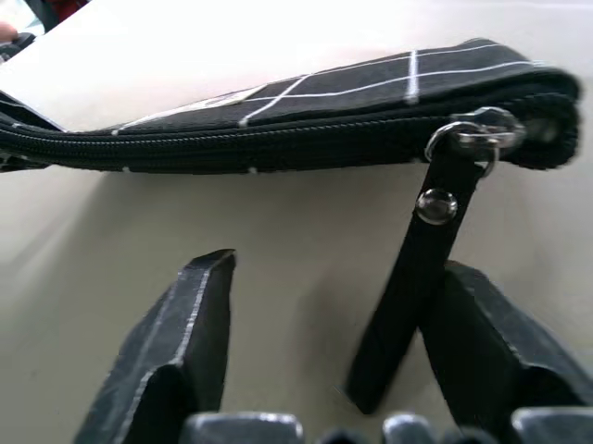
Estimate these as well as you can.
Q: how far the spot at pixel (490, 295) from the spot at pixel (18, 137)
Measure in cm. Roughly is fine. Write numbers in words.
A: Eighteen centimetres
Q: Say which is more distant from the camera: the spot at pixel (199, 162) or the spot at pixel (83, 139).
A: The spot at pixel (83, 139)
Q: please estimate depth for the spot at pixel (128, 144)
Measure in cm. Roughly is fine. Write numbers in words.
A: Twelve centimetres
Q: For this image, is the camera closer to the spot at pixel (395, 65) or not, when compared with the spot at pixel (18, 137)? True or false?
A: True
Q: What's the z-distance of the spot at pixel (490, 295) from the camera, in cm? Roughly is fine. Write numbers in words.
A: Seven centimetres
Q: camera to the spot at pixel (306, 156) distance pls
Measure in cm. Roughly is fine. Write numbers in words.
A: Nine centimetres
